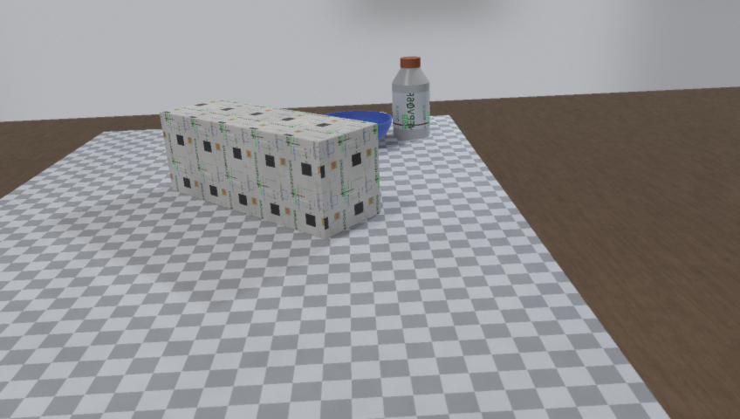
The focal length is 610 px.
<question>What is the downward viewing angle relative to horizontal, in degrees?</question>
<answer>21 deg</answer>
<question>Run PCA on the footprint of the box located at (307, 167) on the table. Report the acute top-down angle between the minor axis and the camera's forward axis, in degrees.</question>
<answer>40 deg</answer>
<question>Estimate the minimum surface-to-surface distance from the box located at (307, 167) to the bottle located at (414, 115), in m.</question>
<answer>0.251m</answer>
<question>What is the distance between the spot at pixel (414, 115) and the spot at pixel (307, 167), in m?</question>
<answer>0.368m</answer>
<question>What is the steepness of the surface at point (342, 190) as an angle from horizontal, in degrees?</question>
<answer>90 deg</answer>
